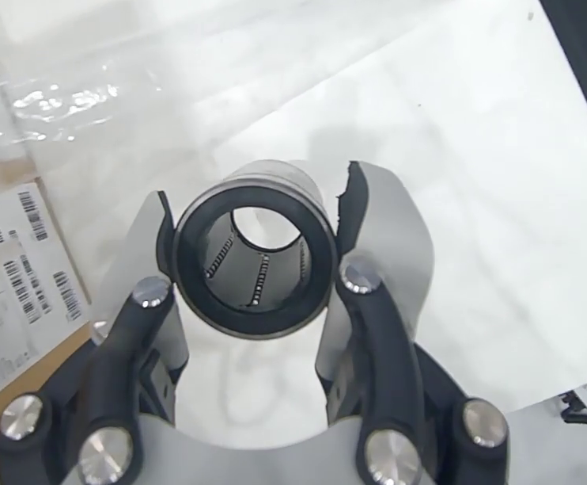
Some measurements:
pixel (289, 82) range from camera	21 cm
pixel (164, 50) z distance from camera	21 cm
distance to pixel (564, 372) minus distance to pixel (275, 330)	13 cm
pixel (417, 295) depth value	9 cm
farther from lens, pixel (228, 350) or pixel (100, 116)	Pixel (228, 350)
